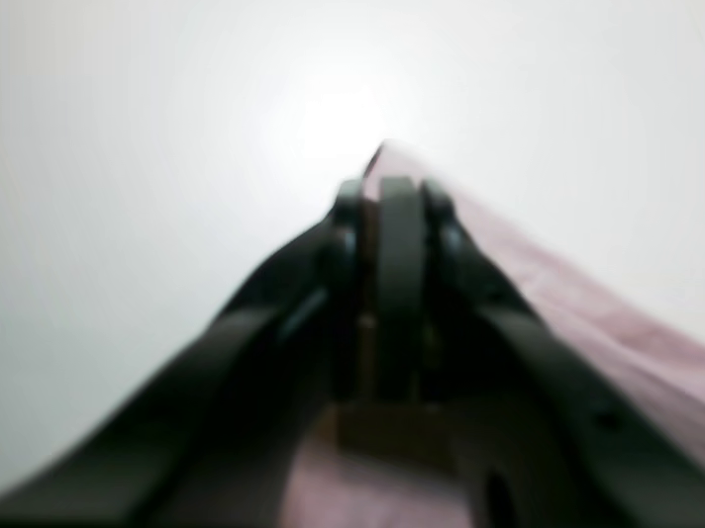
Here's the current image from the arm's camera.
range delta the surface at (457, 85) minus the surface at (226, 261): 4 centimeters.
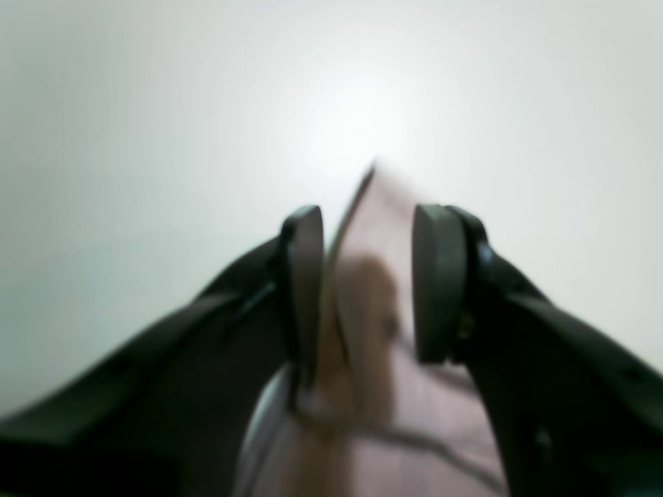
range delta the surface at (57, 185) minus the surface at (447, 275): 6 centimeters.
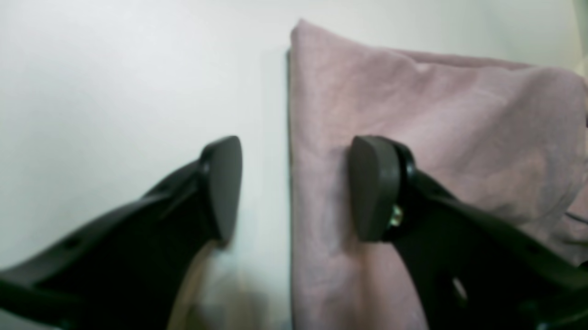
range delta the surface at (479, 79) minus the surface at (356, 287): 2 centimeters.
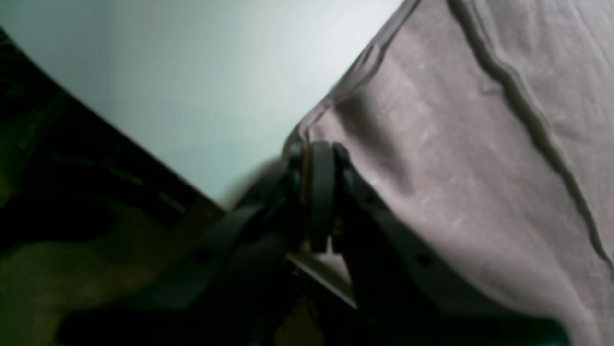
range delta the surface at (426, 46) minus the surface at (142, 42): 3 centimeters.
